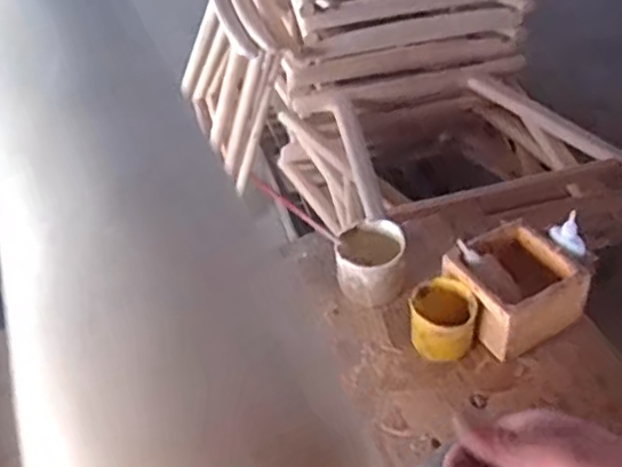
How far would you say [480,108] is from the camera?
186.2 cm

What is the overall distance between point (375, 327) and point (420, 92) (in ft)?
3.985

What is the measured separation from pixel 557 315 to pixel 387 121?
1330 mm

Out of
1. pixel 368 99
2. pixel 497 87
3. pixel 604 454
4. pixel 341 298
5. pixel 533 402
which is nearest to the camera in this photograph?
pixel 604 454

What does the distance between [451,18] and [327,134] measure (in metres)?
0.555

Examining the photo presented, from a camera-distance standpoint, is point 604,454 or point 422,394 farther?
point 422,394

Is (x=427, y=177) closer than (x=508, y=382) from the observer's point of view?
No

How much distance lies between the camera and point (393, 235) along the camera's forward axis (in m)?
0.876

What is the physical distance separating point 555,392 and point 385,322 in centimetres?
21.0

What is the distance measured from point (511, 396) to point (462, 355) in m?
0.069

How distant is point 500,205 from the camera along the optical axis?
1.652 metres

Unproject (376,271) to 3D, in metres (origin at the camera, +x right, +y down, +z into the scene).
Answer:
(0.079, 0.046, 0.844)

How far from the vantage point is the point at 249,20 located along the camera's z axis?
1922 mm

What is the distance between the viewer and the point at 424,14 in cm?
208.3

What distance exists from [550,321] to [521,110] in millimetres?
1096

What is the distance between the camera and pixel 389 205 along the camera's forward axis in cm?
155.1

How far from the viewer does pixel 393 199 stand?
1.563 metres

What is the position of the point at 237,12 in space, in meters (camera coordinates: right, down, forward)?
(-0.204, -0.612, 1.924)

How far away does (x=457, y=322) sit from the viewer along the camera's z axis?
0.786 meters

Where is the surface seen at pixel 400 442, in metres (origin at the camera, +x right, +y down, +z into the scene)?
(0.095, 0.221, 0.743)

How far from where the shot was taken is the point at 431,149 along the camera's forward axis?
201.9 cm

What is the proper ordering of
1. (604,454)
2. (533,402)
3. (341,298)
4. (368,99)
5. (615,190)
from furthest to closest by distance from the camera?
(368,99) > (615,190) > (341,298) > (533,402) > (604,454)

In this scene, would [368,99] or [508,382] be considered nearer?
[508,382]
